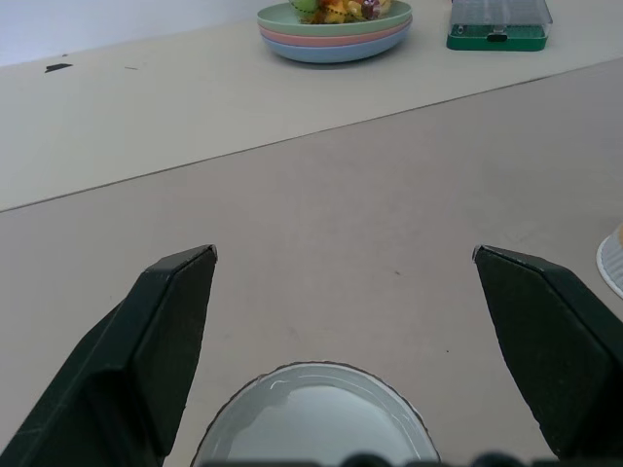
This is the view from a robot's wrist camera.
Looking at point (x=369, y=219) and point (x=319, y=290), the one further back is point (x=369, y=219).
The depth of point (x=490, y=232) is 22.2 cm.
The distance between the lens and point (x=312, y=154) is 30.6 cm.
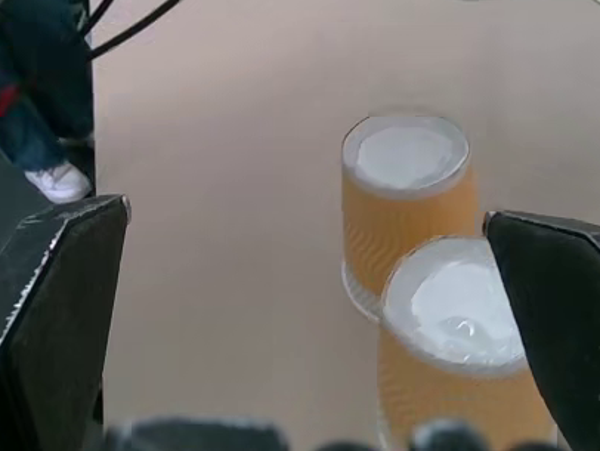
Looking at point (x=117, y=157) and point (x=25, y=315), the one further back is point (x=117, y=157).
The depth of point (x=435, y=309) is 17.4 cm.
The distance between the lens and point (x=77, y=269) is 7.3 cm.
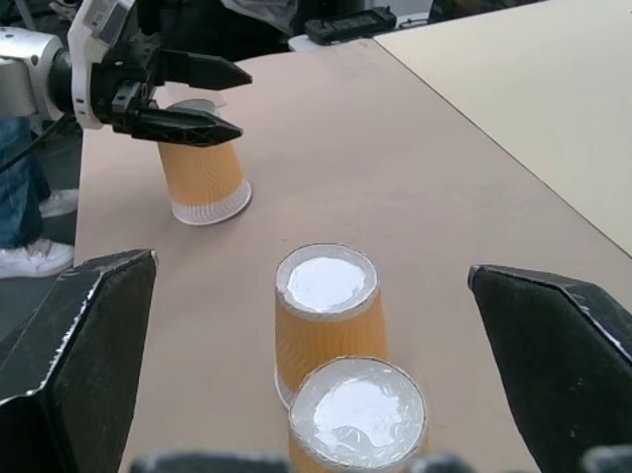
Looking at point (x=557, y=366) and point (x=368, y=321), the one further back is point (x=368, y=321).
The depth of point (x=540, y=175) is 46.3 cm.
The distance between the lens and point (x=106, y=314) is 7.1 cm.
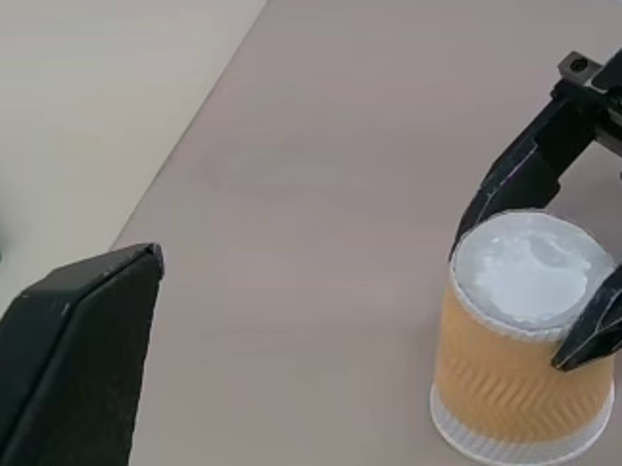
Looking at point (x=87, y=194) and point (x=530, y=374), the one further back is point (x=87, y=194).
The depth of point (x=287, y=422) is 31.7 cm.
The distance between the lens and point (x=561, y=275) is 24.3 cm.
